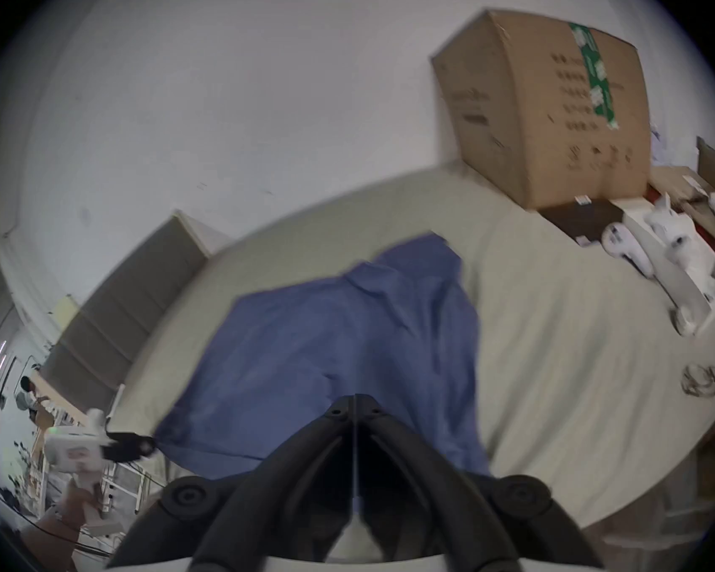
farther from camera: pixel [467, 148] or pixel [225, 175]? pixel [225, 175]
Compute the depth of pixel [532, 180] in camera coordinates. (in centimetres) ~43.1 cm
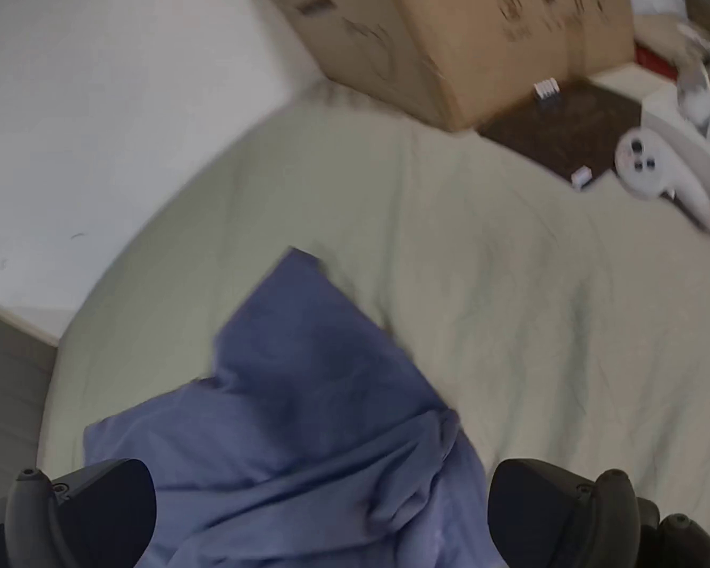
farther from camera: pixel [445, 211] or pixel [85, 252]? pixel [85, 252]
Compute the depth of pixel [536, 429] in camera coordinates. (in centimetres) ~17.3 cm
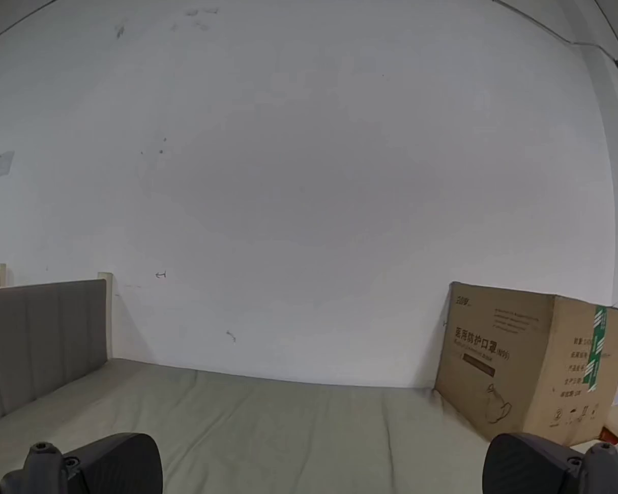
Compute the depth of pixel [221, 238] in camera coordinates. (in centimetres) ~116.0 cm
